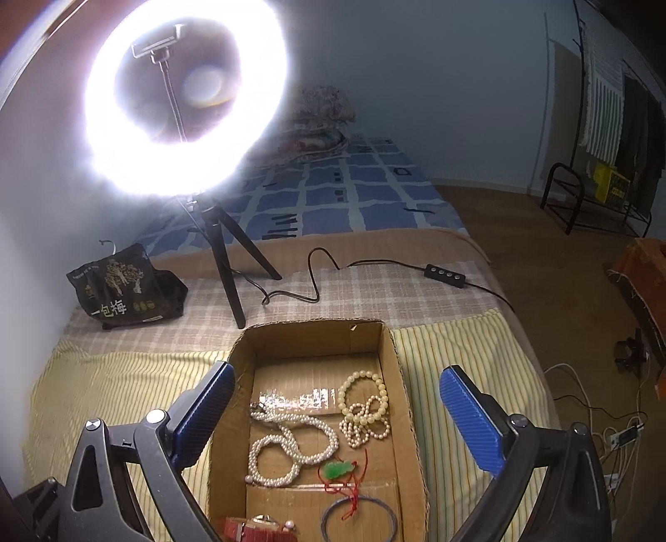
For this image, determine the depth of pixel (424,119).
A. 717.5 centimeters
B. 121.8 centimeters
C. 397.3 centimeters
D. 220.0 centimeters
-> B. 121.8 centimeters
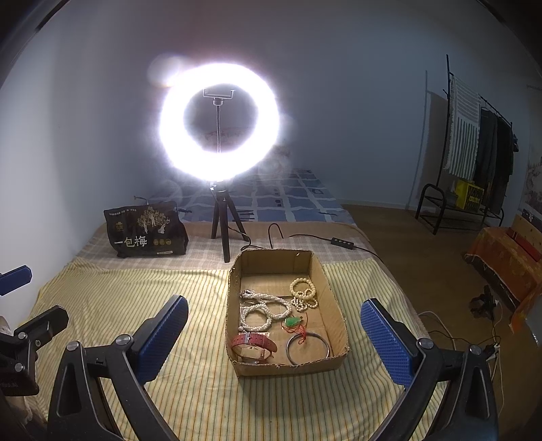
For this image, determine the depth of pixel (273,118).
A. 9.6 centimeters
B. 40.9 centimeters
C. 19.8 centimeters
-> B. 40.9 centimeters
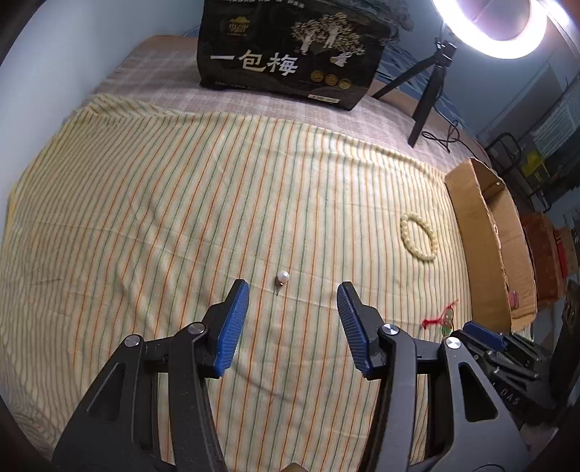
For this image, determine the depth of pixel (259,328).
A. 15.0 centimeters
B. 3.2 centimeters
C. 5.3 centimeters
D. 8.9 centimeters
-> A. 15.0 centimeters
